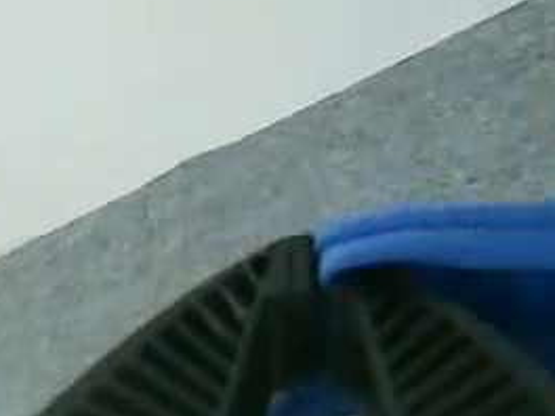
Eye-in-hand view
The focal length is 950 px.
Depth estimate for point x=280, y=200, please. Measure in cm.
49.0
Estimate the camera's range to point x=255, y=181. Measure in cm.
51.1
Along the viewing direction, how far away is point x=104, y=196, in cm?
55.7
